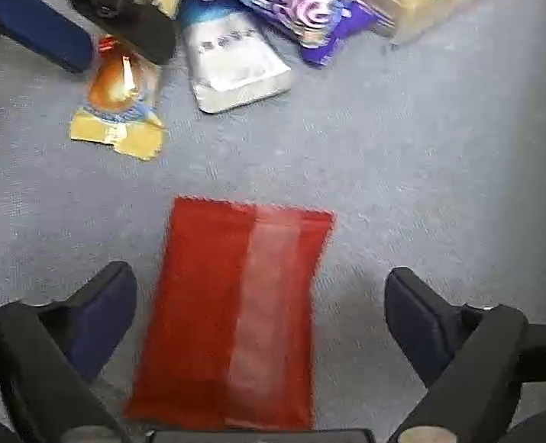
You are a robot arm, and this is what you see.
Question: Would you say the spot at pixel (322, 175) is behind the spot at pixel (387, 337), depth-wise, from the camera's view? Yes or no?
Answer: yes

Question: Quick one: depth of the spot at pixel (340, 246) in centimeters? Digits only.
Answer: 19.4

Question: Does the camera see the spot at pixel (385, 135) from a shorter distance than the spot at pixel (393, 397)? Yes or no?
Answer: no

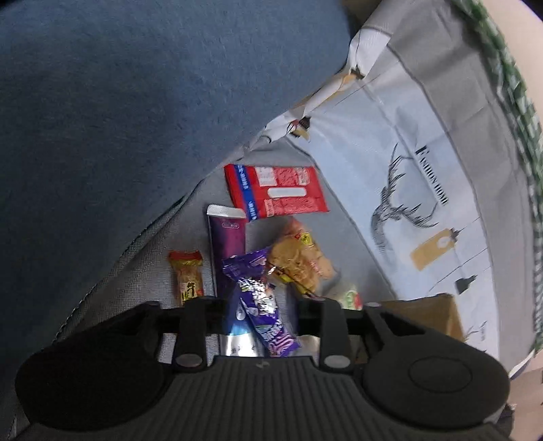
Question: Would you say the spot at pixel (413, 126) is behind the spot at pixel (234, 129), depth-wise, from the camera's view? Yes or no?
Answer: yes

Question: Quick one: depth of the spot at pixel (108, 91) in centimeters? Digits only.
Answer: 4.7

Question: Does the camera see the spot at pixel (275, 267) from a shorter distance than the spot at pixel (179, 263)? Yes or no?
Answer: no

